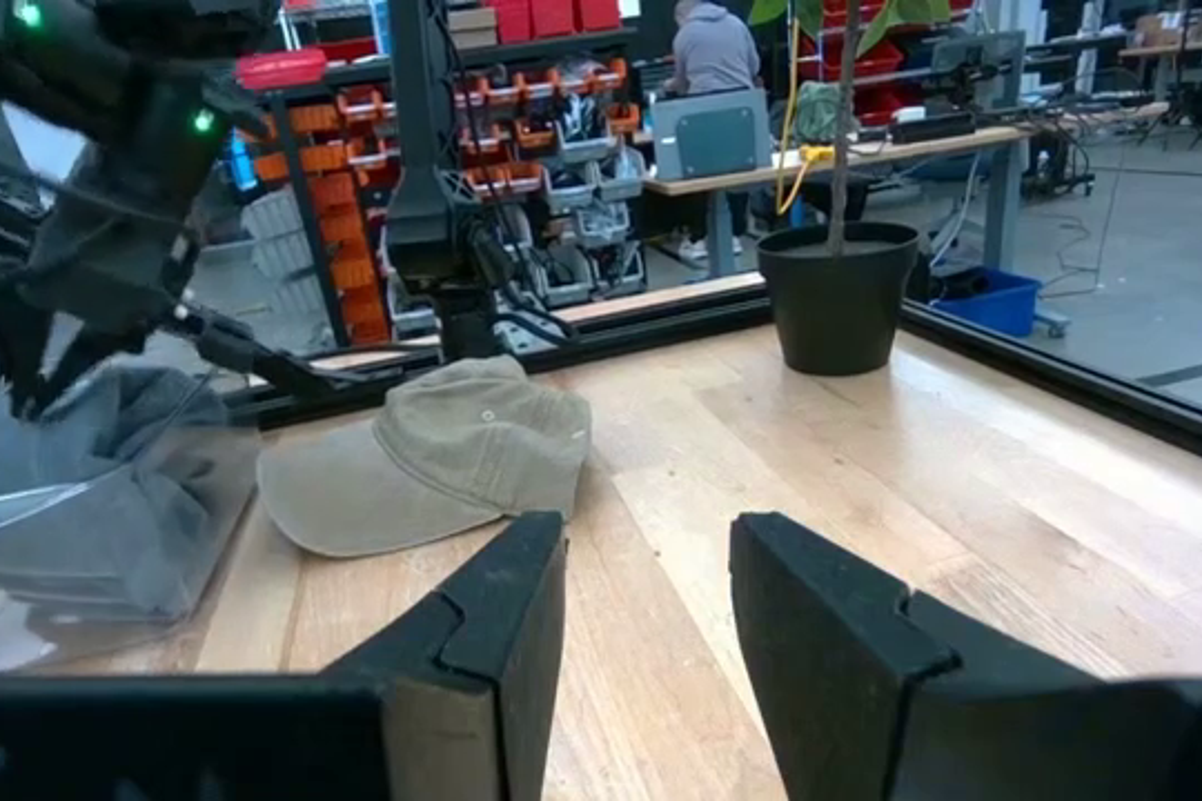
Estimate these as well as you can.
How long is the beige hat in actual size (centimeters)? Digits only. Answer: 20.1
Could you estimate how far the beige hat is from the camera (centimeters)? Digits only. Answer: 42.8
